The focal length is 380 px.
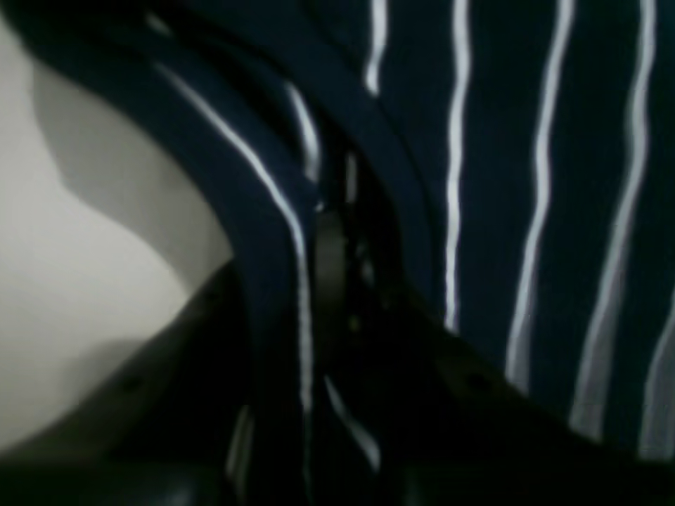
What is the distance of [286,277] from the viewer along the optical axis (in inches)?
3.72

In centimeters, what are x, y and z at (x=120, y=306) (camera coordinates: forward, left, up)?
(12.4, 7.3, -1.8)

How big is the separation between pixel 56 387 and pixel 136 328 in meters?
0.033

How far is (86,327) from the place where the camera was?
12.2 centimetres

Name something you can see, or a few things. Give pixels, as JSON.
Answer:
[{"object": "striped cloth", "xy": [557, 211]}]

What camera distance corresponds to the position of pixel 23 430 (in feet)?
0.394

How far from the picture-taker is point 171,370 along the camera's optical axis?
60 millimetres

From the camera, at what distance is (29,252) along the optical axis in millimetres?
115

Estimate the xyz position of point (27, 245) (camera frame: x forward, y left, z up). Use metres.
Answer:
(0.114, 0.099, 0.002)

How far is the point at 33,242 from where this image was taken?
0.115 m

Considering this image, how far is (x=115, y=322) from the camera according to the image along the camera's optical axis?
12.4 cm

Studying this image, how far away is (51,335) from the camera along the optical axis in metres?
0.119

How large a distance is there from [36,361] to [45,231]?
0.143 feet
